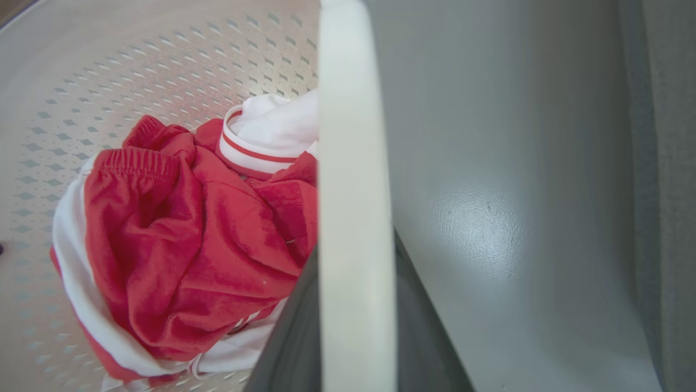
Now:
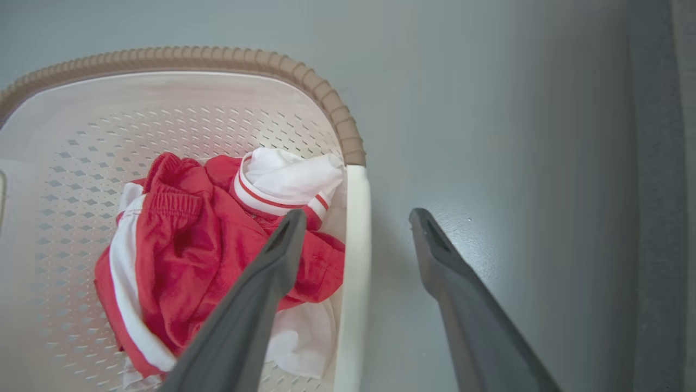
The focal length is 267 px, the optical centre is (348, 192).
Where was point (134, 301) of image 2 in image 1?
[88, 287]
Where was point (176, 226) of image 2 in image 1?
[137, 189]
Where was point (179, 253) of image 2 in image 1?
[146, 224]
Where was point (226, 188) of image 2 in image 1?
[213, 149]
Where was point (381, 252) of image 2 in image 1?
[415, 215]
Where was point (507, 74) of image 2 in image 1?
out of view
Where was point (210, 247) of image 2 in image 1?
[187, 216]
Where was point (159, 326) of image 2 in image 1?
[127, 318]
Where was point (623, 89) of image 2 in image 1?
out of view
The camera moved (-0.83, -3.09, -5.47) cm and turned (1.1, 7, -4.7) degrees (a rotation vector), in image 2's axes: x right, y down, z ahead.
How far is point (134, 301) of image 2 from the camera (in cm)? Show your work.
Same point in image 1: (88, 287)
Lens distortion: too large to triangulate
Depth ~ 15.8 cm
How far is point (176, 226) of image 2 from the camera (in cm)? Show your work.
Same point in image 1: (137, 189)
Lens distortion: small
With the camera's turn undone = (137, 189) rotated by (-1.1, -7, 4.7) degrees = (79, 173)
Disparity in x = 79 - 176 = -97 px
Pixels from centre = 79 - 348 = -269 px
Depth = (focal length * move right - pixels from centre * move ahead) / disparity = (267 * (-0.83) - (-269) * (-5.47)) / (-97) = (-221.61 - 1471.43) / (-97) = -1693.04 / (-97) = 17.5 cm
